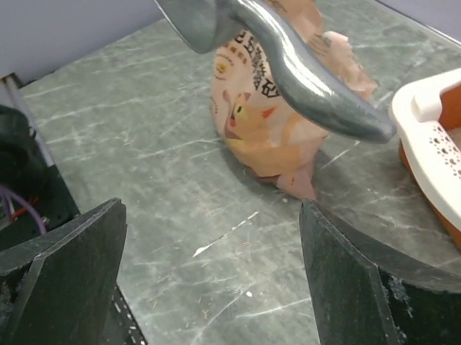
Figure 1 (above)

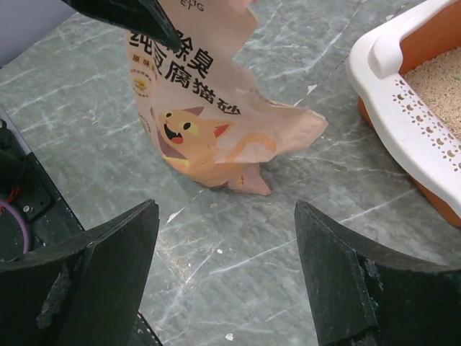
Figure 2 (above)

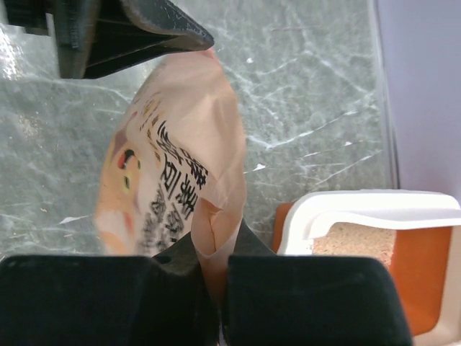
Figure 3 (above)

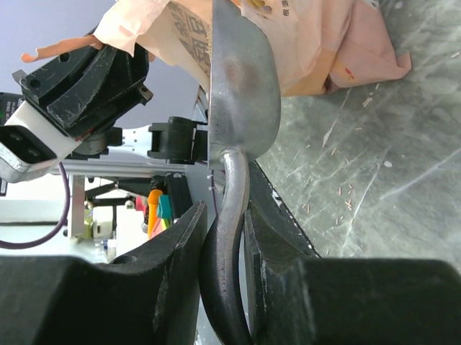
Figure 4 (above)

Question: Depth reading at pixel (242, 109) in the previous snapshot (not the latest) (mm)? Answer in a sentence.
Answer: The distance from the camera to pixel (242, 109) in the previous snapshot (not the latest) is 468 mm.

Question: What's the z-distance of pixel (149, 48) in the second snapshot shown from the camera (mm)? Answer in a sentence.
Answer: As far as I can tell, pixel (149, 48) in the second snapshot shown is 297 mm from the camera.

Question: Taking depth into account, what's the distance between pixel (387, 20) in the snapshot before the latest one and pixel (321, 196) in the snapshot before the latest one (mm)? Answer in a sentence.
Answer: From pixel (387, 20) in the snapshot before the latest one to pixel (321, 196) in the snapshot before the latest one it is 409 mm.

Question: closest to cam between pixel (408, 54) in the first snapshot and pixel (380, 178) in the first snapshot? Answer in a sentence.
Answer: Between pixel (408, 54) in the first snapshot and pixel (380, 178) in the first snapshot, the one more in the foreground is pixel (380, 178) in the first snapshot.

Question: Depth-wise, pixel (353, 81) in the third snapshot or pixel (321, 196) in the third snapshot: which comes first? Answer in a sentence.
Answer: In the depth comparison of pixel (353, 81) in the third snapshot and pixel (321, 196) in the third snapshot, the closer one is pixel (321, 196) in the third snapshot.

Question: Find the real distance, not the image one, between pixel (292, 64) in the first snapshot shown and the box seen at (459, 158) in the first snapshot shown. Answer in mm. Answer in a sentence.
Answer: Pixel (292, 64) in the first snapshot shown and the box seen at (459, 158) in the first snapshot shown sit about 376 mm from each other.

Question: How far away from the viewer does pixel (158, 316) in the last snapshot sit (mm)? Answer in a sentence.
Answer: Seen from the camera, pixel (158, 316) in the last snapshot lies at a depth of 63 mm.

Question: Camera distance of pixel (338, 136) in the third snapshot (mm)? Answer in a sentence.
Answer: The depth at pixel (338, 136) in the third snapshot is 546 mm.

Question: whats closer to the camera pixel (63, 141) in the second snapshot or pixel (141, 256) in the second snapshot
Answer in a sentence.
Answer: Of pixel (63, 141) in the second snapshot and pixel (141, 256) in the second snapshot, the lower depth value goes to pixel (141, 256) in the second snapshot.

